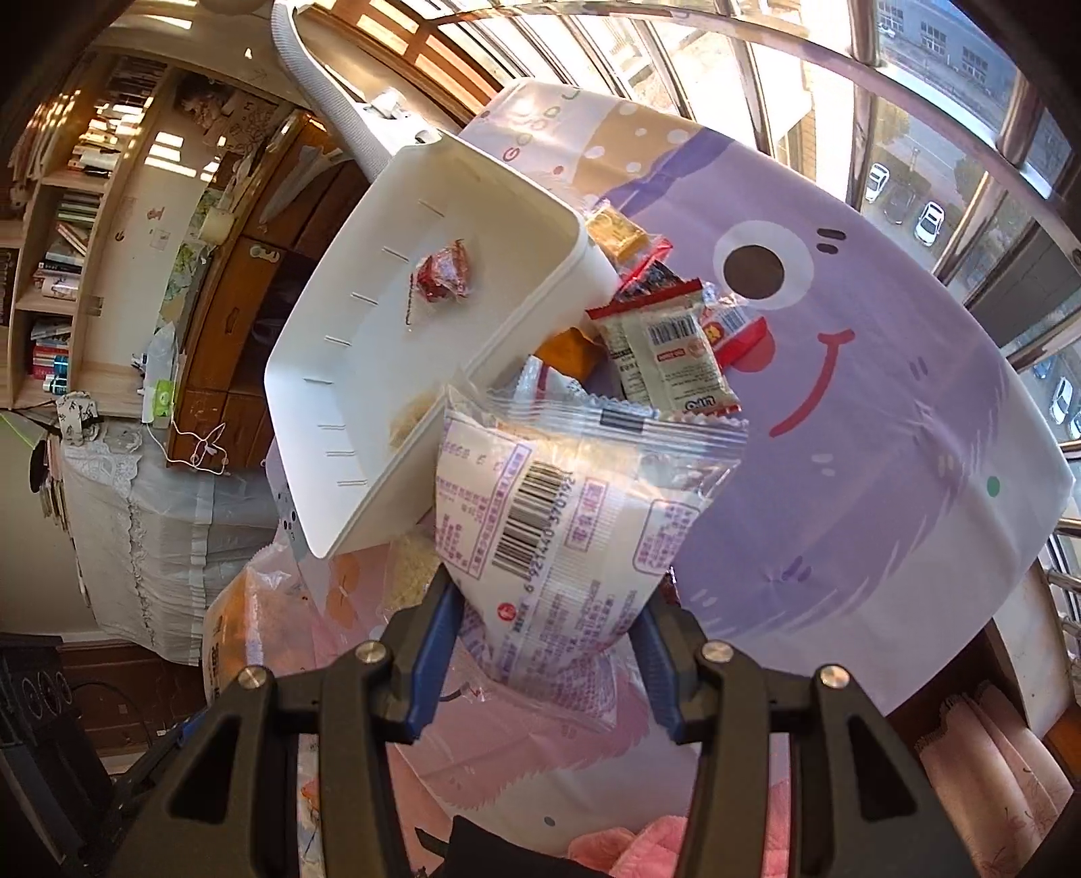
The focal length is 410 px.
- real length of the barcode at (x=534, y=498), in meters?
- around 0.025 m
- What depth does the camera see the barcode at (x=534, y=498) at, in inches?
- 3.4 in or so.
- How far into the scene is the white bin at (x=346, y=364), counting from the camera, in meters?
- Around 0.409 m.
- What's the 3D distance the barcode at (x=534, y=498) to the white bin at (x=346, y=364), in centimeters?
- Best guess: 40.5 cm.
